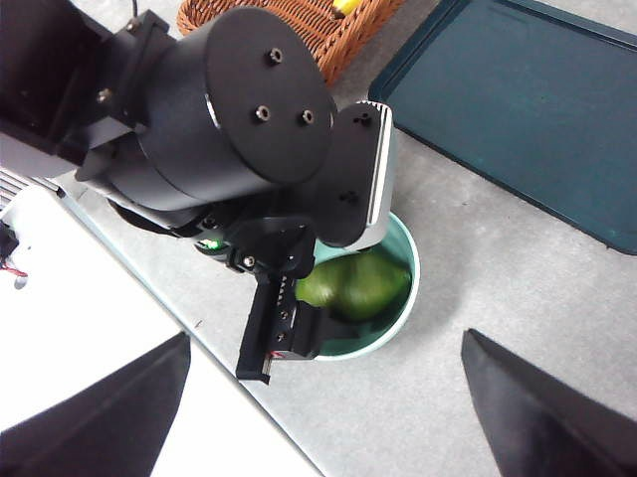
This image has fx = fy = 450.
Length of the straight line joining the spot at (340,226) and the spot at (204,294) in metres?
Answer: Around 0.257 metres.
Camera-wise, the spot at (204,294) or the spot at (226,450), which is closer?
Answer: The closer one is the spot at (226,450).
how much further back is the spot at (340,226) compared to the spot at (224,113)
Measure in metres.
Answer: 0.055 metres more distance.
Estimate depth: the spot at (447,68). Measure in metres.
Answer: The depth is 0.408 metres.
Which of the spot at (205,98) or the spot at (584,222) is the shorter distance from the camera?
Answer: It looks like the spot at (205,98) is nearer.
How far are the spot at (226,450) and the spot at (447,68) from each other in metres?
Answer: Around 0.375 metres.
